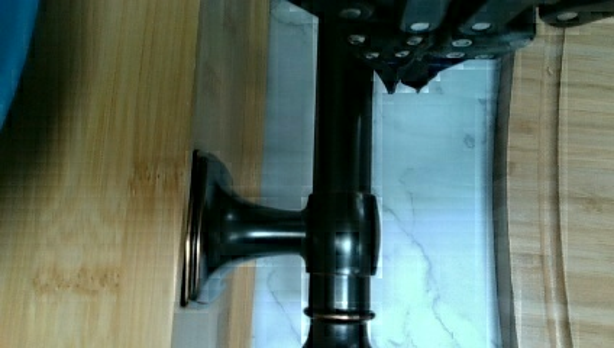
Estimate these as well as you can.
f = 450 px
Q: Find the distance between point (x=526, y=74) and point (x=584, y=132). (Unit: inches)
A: 1.6 inches
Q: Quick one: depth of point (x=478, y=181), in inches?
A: 8.8 inches
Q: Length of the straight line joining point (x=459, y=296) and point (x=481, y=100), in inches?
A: 3.9 inches
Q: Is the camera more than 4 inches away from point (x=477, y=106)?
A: yes
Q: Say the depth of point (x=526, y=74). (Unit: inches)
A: 9.0 inches
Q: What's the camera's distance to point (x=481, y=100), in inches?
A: 9.0 inches
